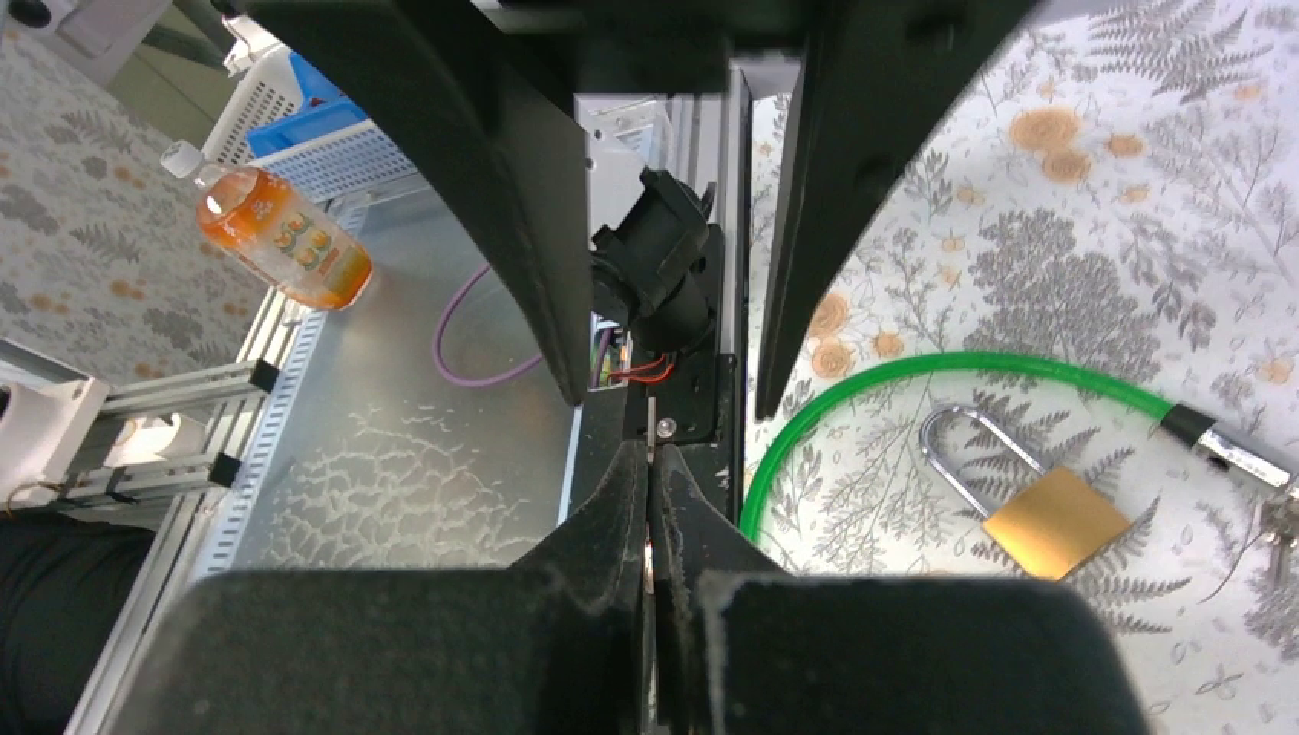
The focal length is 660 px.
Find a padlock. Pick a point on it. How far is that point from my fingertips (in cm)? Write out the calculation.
Where the fingertips would meet: pixel (652, 456), depth ≈ 14.9 cm
Padlock: pixel (1057, 521), depth ≈ 35.0 cm
Ahead = object depth - fingertip depth = 35.0 - 14.9 = 20.1 cm
Right of the fingertips ≈ 21.5 cm
Down from the fingertips ≈ 6.0 cm
Distance = sqrt(ahead^2 + right^2 + down^2) = sqrt(20.1^2 + 21.5^2 + 6.0^2) = 30.0 cm
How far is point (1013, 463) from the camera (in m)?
0.388
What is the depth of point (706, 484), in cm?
45.6
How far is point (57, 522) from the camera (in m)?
0.754
